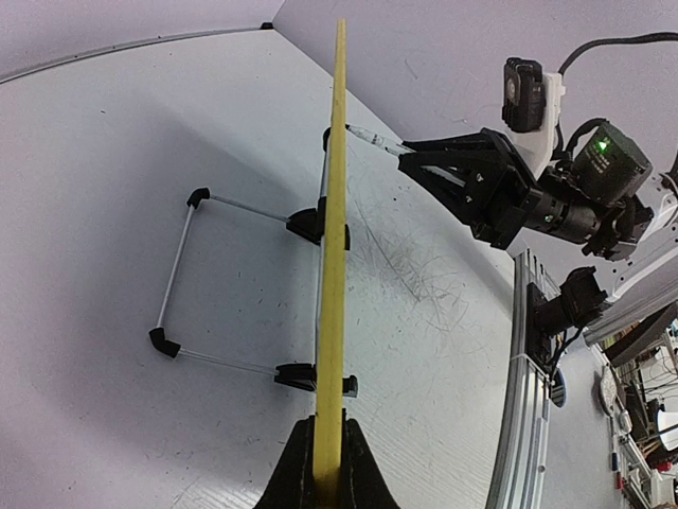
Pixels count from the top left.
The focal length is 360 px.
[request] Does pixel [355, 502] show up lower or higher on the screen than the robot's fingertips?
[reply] Lower
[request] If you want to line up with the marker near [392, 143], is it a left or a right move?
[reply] Right
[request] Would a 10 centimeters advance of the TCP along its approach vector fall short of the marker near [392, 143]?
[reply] Yes
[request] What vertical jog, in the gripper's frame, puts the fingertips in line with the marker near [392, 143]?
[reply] 4.3 centimeters up
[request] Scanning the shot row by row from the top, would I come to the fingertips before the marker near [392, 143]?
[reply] No
